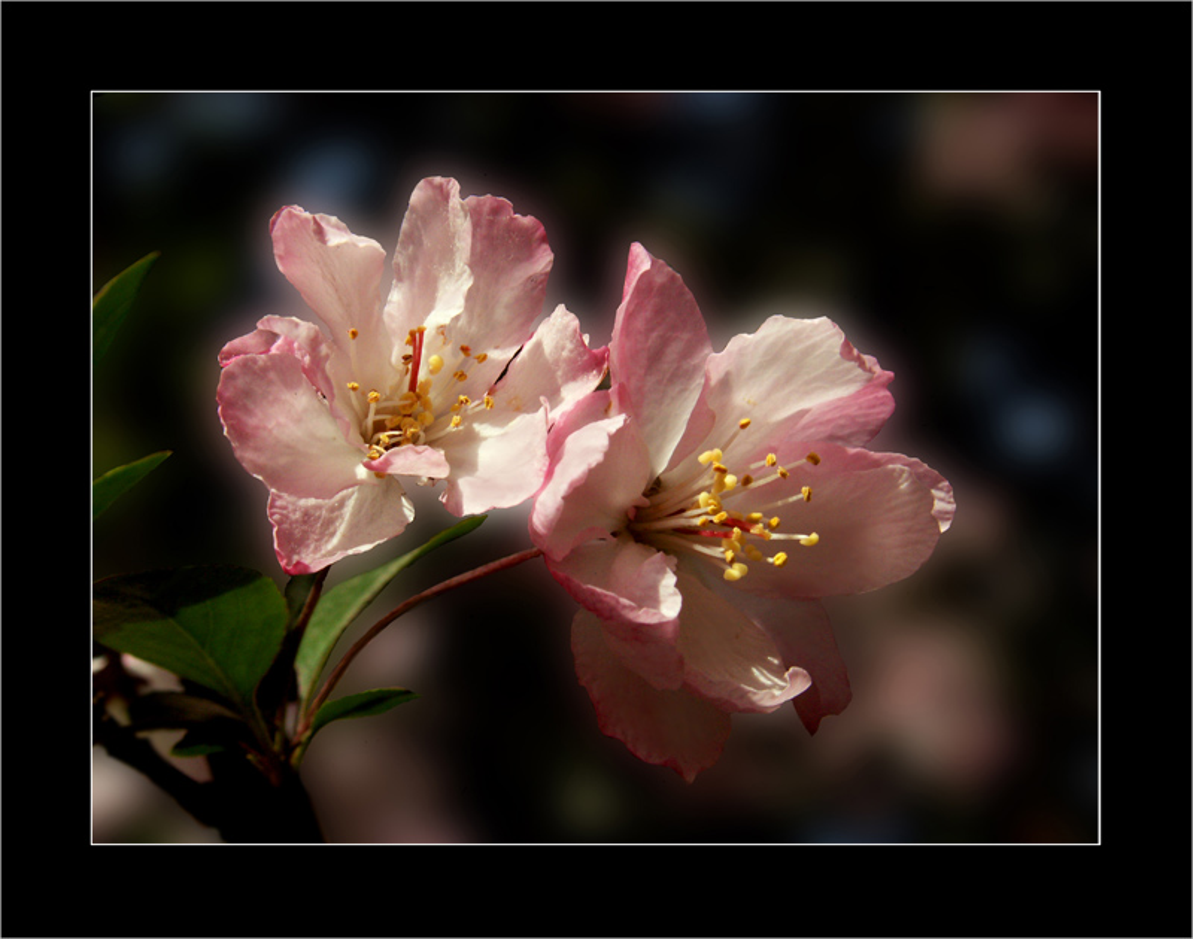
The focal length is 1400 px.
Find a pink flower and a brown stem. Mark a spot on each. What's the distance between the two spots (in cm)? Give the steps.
Pink flower: pixel (724, 517), depth: about 13.1 cm
Brown stem: pixel (401, 611), depth: about 14.2 cm
Gap across the image: about 3.3 cm
Depth gap = 14.2 - 13.1 = 1.1 cm
Straight-line distance = sqrt(gap across the image^2 + depth gap^2) = sqrt(3.3^2 + 1.1^2) = 3.5 cm
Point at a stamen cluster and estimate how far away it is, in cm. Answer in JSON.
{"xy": [719, 514], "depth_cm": 13.1}
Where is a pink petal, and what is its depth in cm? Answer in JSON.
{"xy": [656, 355], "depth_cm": 12.9}
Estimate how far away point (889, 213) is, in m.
0.165
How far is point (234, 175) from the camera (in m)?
0.154
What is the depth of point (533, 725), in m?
0.155
